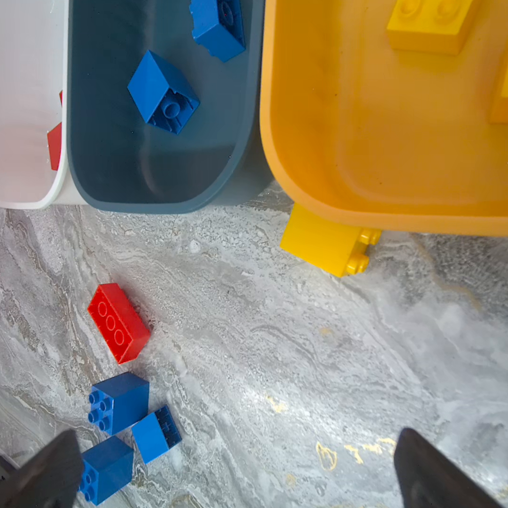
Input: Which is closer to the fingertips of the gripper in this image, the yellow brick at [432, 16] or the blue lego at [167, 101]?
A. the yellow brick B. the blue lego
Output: A. the yellow brick
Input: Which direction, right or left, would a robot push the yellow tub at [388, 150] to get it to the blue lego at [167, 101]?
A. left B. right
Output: A. left
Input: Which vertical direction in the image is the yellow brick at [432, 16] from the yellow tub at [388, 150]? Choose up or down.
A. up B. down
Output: A. up
